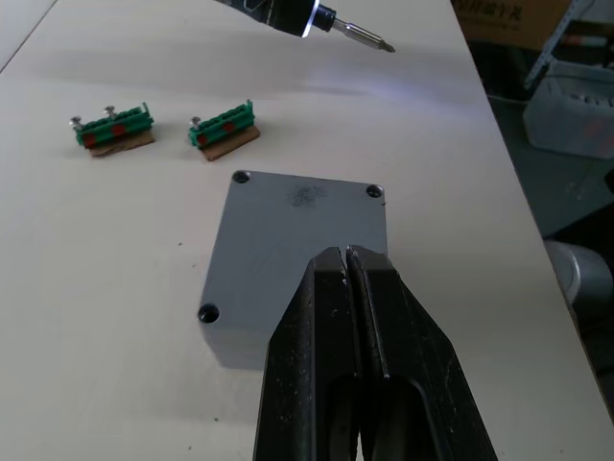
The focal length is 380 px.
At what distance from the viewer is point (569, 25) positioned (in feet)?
4.117

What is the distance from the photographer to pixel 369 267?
7.8 centimetres

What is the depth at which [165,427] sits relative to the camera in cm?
16.4

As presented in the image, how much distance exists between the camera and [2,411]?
0.163m

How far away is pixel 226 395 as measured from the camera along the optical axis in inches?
6.83

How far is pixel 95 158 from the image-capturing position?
0.249m

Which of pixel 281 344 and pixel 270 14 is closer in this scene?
pixel 281 344

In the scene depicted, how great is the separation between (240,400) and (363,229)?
0.096 metres

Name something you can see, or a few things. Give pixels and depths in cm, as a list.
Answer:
- lid [298, 250]: 15.4 cm

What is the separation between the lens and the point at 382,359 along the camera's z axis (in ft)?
0.195

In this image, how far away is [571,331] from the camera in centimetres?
20.8

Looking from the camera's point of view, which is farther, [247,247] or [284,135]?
[284,135]

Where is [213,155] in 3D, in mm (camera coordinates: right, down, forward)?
(-63, -50, 252)

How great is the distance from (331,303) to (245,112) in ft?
0.710

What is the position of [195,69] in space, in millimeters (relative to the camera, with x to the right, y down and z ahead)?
(-92, -130, 307)

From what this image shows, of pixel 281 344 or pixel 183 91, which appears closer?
pixel 281 344

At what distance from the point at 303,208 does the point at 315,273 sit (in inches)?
3.64

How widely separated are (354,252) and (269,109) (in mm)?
224
